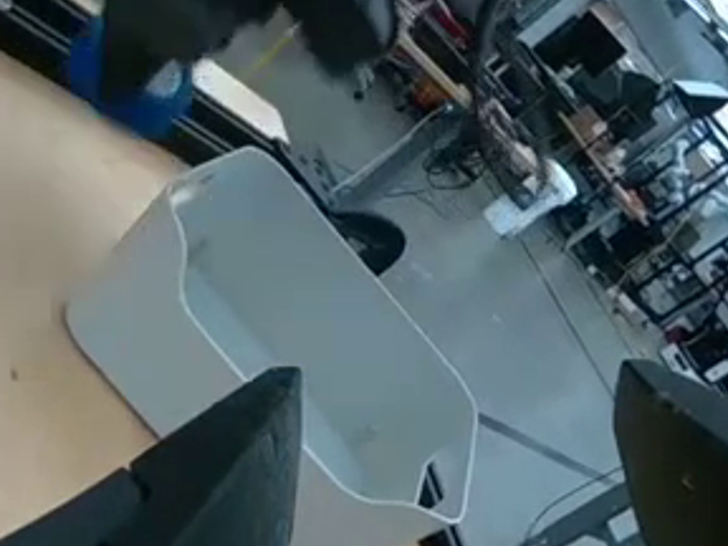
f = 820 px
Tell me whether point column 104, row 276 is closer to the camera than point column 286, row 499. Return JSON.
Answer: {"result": false}
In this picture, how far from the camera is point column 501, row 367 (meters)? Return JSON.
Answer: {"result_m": 3.55}
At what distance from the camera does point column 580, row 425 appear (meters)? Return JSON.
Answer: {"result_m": 3.78}
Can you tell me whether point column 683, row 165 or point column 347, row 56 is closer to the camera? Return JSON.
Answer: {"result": "point column 347, row 56"}
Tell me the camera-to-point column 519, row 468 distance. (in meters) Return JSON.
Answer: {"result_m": 3.16}
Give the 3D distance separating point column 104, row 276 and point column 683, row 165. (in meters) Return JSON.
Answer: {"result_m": 4.60}
